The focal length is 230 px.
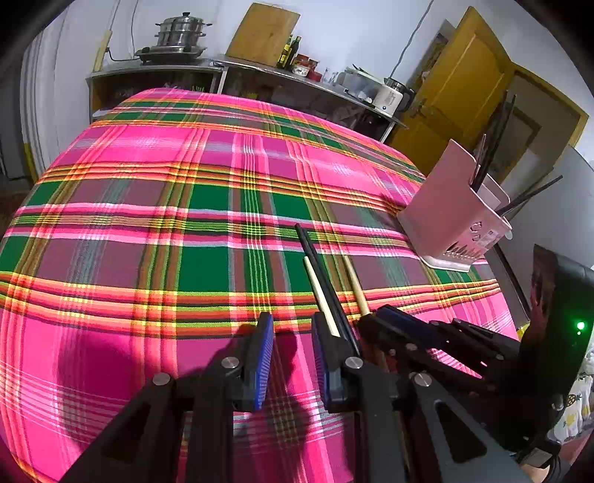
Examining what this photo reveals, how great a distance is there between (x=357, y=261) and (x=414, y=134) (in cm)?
159.4

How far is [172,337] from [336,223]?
0.184 meters

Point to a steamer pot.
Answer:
(180,35)

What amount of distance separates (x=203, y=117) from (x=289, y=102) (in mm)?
1249

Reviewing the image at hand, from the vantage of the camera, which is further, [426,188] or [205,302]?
[426,188]

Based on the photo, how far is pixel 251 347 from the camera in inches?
3.53

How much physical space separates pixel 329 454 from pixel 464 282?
305mm

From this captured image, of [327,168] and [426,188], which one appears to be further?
[327,168]

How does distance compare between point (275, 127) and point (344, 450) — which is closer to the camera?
point (344, 450)

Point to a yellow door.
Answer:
[460, 93]

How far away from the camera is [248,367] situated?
3.05 inches

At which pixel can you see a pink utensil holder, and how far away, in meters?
(452, 219), 0.214 meters

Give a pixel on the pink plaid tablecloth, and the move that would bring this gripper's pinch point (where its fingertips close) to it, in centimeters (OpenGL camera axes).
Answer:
(148, 207), offset (-12.1, 7.8, -2.7)

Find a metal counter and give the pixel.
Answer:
(196, 64)

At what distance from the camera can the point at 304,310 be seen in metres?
0.158

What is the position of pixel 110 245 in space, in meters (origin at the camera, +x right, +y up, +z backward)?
(-0.135, 0.011, -0.126)

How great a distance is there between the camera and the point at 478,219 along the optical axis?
0.193 m

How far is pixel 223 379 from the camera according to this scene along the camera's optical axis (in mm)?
70

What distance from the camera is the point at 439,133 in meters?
1.271

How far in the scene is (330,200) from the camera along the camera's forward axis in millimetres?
254

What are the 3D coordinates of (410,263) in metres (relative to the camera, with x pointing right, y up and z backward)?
(0.134, -0.004, -0.239)

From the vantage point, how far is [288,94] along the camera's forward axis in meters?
1.191
